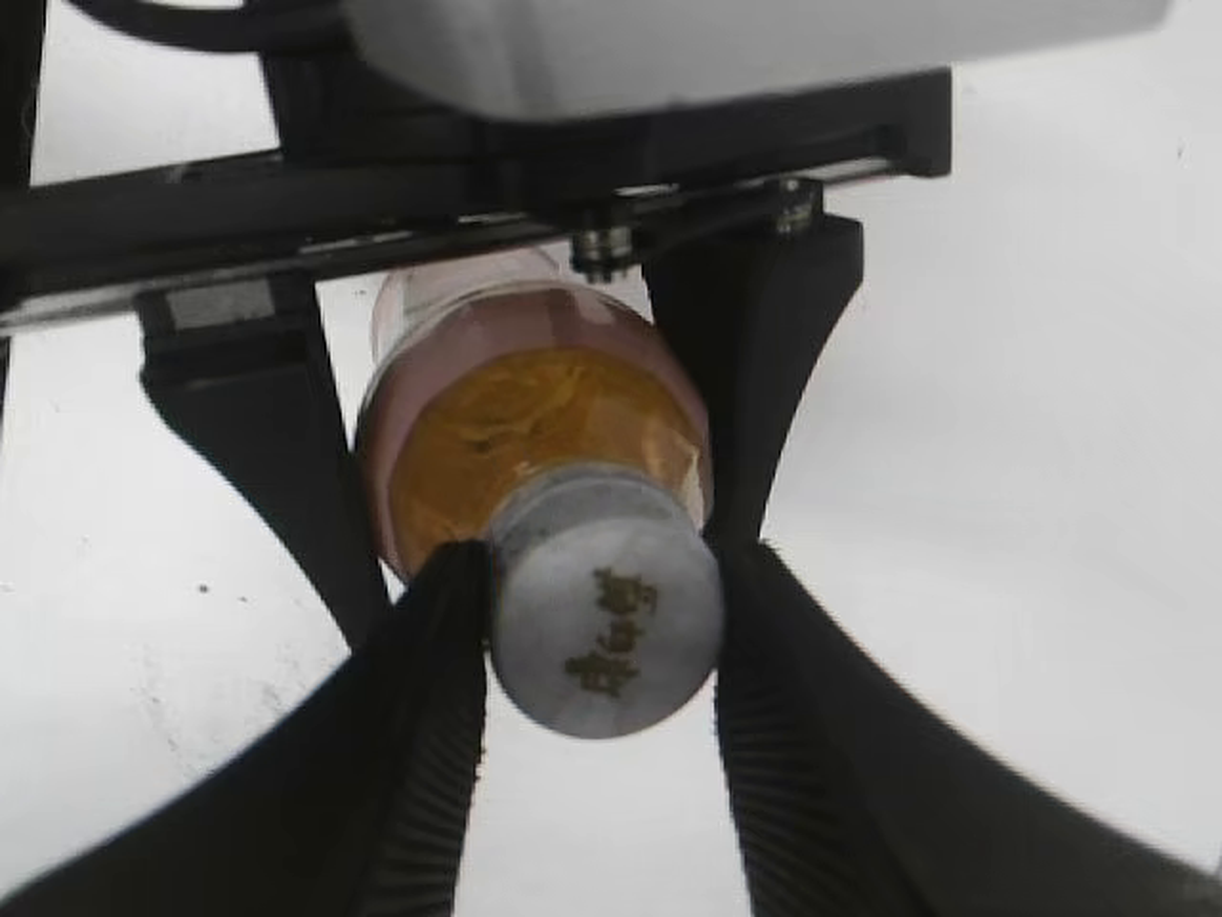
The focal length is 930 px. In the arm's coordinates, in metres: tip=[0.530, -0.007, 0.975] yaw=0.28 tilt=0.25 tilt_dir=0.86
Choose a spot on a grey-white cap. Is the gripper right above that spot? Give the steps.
Grey-white cap: at (606, 623)
Spot straight below the gripper: (606, 619)
Offset right in the image ≈ -0.003 m
Offset up in the image ≈ 0.007 m
Image right, in the arm's axes = (cos(yaw), sin(yaw)) = (cos(0.28), sin(0.28)) = (0.961, 0.276)
Image up, in the arm's axes = (-sin(yaw), cos(yaw)) = (-0.276, 0.961)
Move = offset right × image right + offset up × image up = -0.003 × (0.961, 0.276) + 0.007 × (-0.276, 0.961) = (-0.005, 0.006) m
Goal = tip + move = (0.530, -0.007) + (-0.005, 0.006) = (0.525, -0.001) m
Length of the move = √((-0.005)² + 0.006²) = 0.008 m
Lined up (within 0.02 m)? 0.008 < 0.02, so yes
